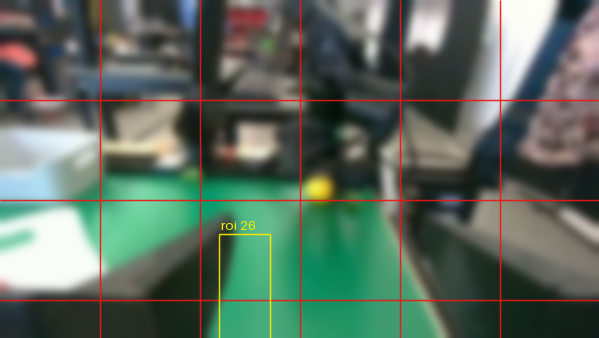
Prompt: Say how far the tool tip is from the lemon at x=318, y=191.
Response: 424 millimeters

